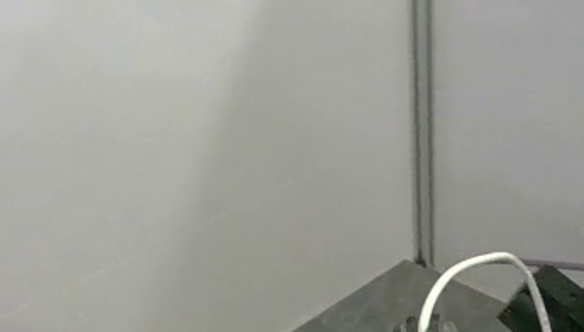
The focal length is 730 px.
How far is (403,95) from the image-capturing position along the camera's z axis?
115.5 cm

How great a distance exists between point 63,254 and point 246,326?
304 millimetres

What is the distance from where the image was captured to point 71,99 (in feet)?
2.671

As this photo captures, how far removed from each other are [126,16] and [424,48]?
1.564 feet

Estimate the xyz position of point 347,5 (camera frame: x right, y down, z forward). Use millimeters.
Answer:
(81, -218, 1031)

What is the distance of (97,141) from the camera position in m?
0.844

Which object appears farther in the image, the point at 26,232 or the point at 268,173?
the point at 268,173

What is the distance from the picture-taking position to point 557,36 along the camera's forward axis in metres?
0.956

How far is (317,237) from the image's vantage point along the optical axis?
1.108 m

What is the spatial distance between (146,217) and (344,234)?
0.353 m

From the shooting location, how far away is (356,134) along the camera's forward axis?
110.7cm

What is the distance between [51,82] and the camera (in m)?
0.796

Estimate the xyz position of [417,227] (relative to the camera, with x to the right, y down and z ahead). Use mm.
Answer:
(220, 108, 1262)

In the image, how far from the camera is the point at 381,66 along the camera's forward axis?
3.631 ft

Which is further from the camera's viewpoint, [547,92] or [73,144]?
[547,92]

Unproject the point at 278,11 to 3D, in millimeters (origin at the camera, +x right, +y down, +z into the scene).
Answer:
(-12, -192, 956)

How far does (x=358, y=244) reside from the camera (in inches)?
46.36

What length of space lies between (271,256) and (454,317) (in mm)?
300

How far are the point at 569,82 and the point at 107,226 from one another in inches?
24.34

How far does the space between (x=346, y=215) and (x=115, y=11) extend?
0.475m
